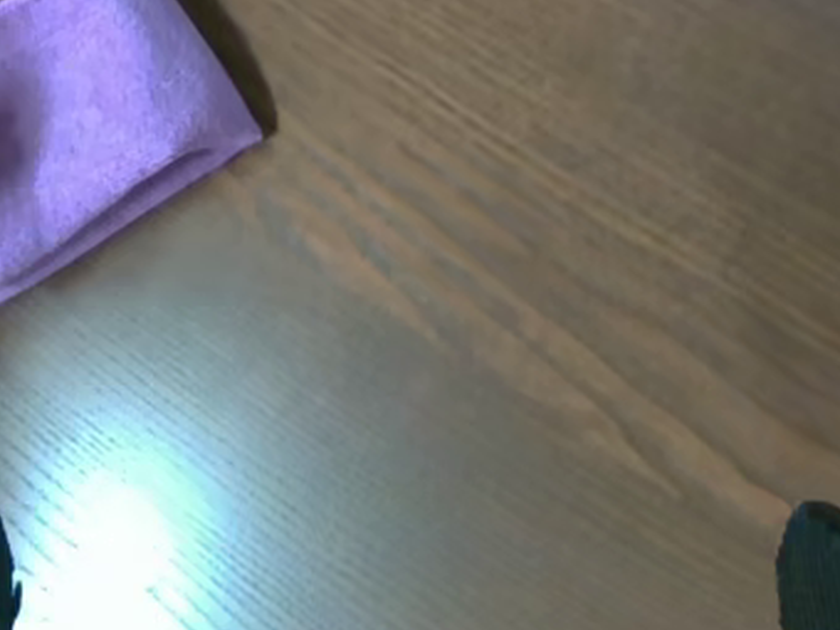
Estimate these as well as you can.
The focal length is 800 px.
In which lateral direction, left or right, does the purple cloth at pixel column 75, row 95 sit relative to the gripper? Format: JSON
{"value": "left"}

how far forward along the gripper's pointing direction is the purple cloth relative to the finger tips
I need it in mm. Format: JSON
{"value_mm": 245}

